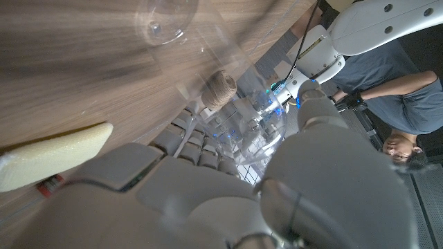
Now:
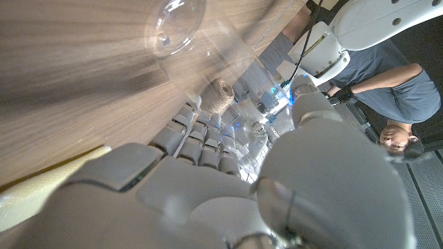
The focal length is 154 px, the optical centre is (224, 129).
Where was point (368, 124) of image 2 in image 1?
[374, 131]
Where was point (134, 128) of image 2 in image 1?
[136, 110]
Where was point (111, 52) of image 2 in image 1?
[115, 24]
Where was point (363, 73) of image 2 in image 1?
[370, 79]
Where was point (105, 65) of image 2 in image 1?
[109, 36]
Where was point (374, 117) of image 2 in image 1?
[379, 125]
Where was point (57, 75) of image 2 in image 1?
[64, 39]
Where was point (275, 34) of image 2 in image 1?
[283, 30]
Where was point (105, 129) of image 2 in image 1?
[108, 105]
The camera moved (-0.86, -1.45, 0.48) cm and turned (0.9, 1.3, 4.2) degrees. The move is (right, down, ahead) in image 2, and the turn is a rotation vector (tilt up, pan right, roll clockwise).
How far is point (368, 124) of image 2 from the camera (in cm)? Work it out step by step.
Same point in image 1: (374, 131)
Lens distortion: small
Without the rotation = (374, 131) rotated by (-0.9, -1.3, -4.2) degrees = (367, 123)
Parallax in x = 367 - 368 = -1 px, too small to triangulate
Depth ~ 162.1 cm
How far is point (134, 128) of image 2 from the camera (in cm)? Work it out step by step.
Same point in image 1: (136, 110)
Lens distortion: small
Without the rotation = (136, 110) rotated by (-0.9, -1.3, -4.2) degrees = (130, 119)
Parallax in y = 119 - 128 = -9 px, too small to triangulate
Depth ~ 25.7 cm
